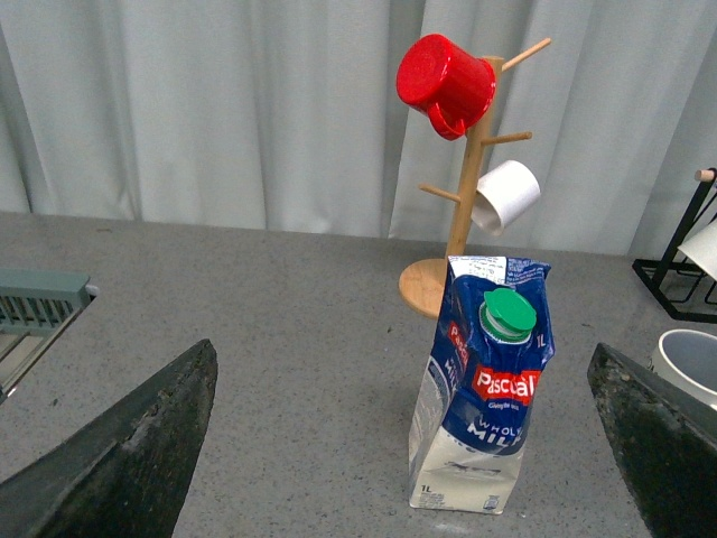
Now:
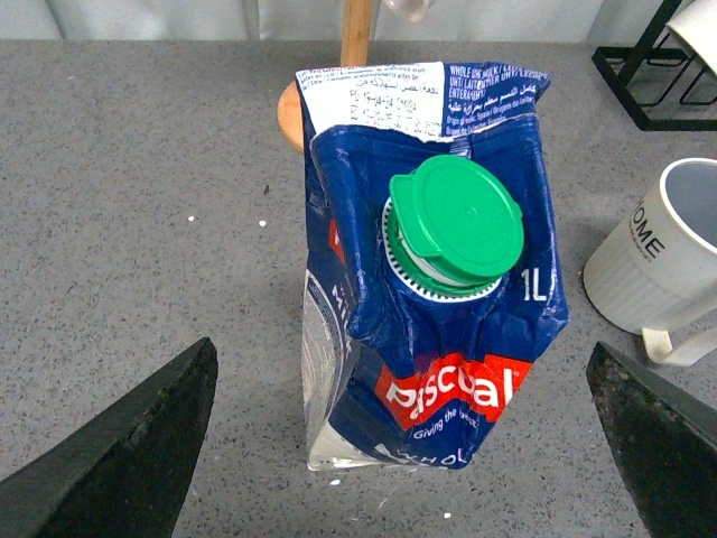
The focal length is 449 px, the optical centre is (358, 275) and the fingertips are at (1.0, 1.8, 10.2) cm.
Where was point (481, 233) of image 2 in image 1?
[518, 314]
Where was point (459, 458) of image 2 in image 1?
[511, 433]
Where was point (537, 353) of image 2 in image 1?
[542, 367]
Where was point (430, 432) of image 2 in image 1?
[496, 406]
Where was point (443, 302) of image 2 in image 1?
[503, 343]
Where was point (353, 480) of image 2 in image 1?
[440, 519]
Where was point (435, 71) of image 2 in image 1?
[502, 259]
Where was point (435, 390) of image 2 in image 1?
[499, 387]
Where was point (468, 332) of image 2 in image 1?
[514, 361]
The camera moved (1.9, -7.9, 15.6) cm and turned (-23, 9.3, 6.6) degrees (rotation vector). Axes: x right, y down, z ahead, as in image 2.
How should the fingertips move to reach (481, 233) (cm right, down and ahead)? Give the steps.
Match in image 1: (518, 314)
Lens distortion: small
With the camera's turn undone = (518, 314) rotated by (23, -9.3, -6.6) degrees = (438, 116)
Disparity in y = 116 - 233 = -117 px
Pixels from centre = 116 - 275 = -159 px
Depth = (focal length · move down - pixels from centre · move ahead) / disparity = (449 · (-7.9) - (-159) · 15.6) / (-117) = (-3547.1 - (-2480.4)) / (-117) = -1066.7 / (-117) = 9.1 cm
Right of the camera = (x - centre x) · depth / focal length = (481 - 358) · 9.1 / 449 = 2.5 cm
Down from the camera = (y - centre y) · depth / focal length = (233 - 275) · 9.1 / 449 = -0.9 cm
From the fingertips = (right, down, depth) - fingertips = (2.5, -0.9, 9.1) - (1.0, 1.8, 10.2) = (1.5, -2.7, -1.1) cm
Is that point where the fingertips would close? no
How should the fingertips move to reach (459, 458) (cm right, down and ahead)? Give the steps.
Match in image 1: (511, 433)
Lens distortion: small
With the camera's turn undone = (511, 433) rotated by (23, -9.3, -6.6) degrees = (433, 231)
Disparity in y = 231 - 458 = -227 px
Pixels from centre = 231 - 275 = -44 px
Depth = (focal length · move down - pixels from centre · move ahead) / disparity = (449 · (-7.9) - (-44) · 15.6) / (-227) = (-3547.1 - (-686.4)) / (-227) = -2860.7 / (-227) = 12.6 cm
Right of the camera = (x - centre x) · depth / focal length = (459 - 358) · 12.6 / 449 = 2.8 cm
Down from the camera = (y - centre y) · depth / focal length = (458 - 275) · 12.6 / 449 = 5.1 cm
From the fingertips = (right, down, depth) - fingertips = (2.8, 5.1, 12.6) - (1.0, 1.8, 10.2) = (1.8, 3.3, 2.4) cm
Is that point where the fingertips would close? no
